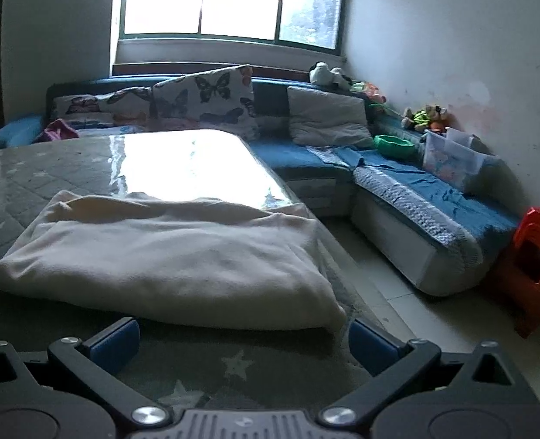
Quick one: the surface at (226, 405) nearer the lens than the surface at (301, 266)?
Yes
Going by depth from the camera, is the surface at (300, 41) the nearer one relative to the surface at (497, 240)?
No
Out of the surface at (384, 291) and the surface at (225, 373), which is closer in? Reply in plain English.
The surface at (225, 373), by the look of it.
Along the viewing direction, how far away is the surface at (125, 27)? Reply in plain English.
2.125 m or so.
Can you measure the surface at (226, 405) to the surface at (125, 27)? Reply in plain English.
2.827 m or so.
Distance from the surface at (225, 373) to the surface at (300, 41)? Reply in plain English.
Looks like 3.045 m.
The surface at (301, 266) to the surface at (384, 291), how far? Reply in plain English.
It comes to 1.216 m.
